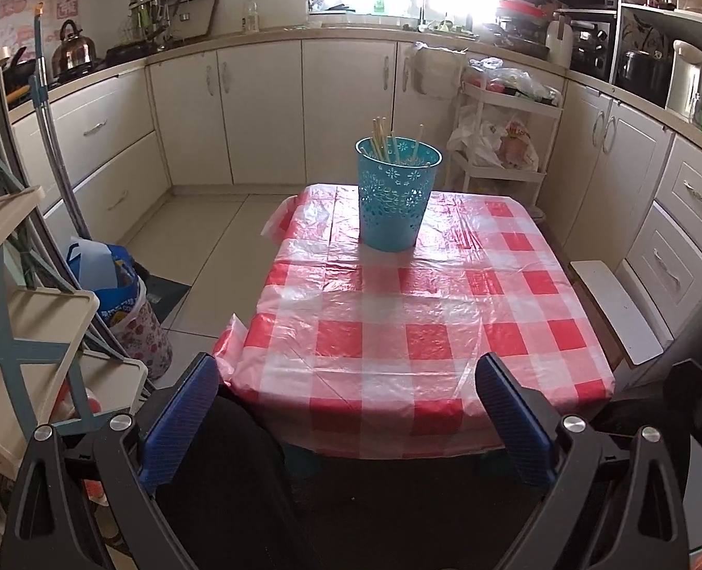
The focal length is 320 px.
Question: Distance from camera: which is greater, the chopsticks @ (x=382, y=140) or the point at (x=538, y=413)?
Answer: I think the chopsticks @ (x=382, y=140).

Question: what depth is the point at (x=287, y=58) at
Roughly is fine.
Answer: 105 centimetres from the camera.

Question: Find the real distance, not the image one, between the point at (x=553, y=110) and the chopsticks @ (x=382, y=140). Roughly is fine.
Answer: Just about 90 centimetres.

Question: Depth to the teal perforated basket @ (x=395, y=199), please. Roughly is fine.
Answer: Maybe 47 centimetres.

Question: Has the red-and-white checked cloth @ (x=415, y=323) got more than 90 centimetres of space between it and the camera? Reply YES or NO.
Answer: NO

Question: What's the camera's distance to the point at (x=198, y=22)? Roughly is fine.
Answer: Looks like 117 centimetres.

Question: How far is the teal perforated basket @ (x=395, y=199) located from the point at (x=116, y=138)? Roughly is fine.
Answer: Best guess: 124 centimetres.

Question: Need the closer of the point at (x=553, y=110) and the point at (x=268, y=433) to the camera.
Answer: Looks like the point at (x=268, y=433).

